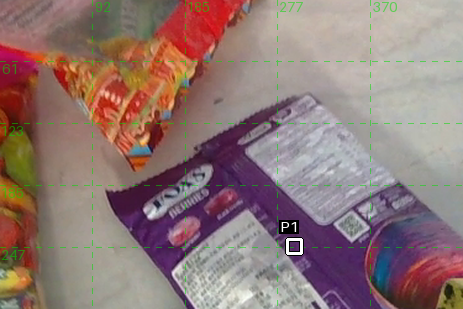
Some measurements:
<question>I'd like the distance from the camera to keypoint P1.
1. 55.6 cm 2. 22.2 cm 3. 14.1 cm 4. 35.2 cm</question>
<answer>2.</answer>
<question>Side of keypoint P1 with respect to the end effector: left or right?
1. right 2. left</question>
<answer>1.</answer>
